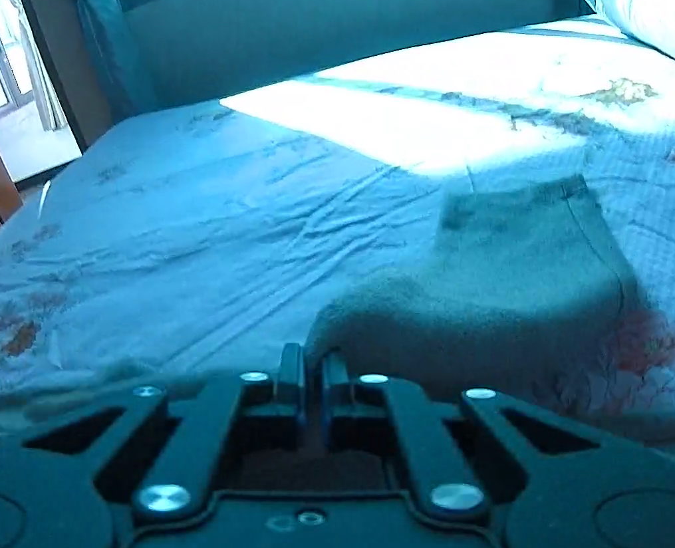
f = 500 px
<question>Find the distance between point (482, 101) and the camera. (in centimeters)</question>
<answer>66.5 cm</answer>
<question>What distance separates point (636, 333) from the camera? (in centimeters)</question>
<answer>26.8 cm</answer>
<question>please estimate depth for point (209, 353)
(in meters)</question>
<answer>0.377 m</answer>
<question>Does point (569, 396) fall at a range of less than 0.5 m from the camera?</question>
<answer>yes</answer>
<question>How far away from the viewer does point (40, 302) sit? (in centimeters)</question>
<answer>54.3 cm</answer>
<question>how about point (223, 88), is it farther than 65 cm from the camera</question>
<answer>yes</answer>
